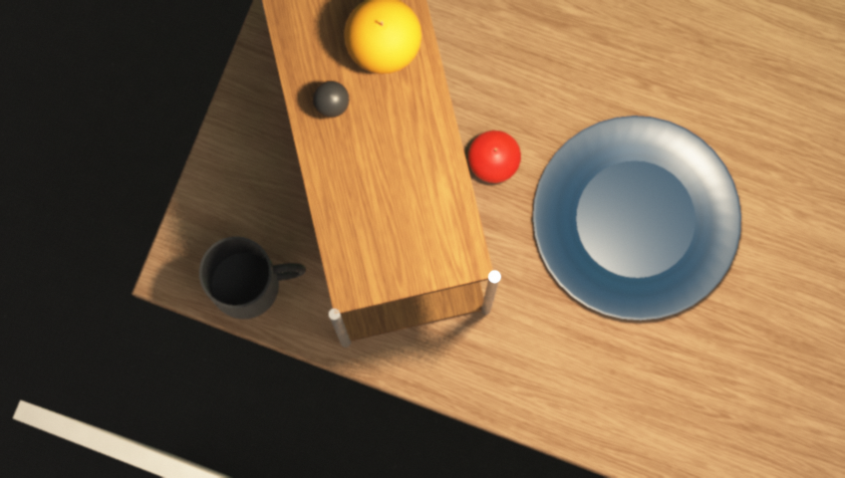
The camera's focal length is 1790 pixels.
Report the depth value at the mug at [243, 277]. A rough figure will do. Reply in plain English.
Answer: About 2.2 meters.
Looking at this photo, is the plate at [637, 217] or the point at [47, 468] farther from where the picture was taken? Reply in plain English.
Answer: The point at [47, 468] lies farther out.
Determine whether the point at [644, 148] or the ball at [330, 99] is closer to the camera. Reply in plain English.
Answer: The ball at [330, 99] is closer.
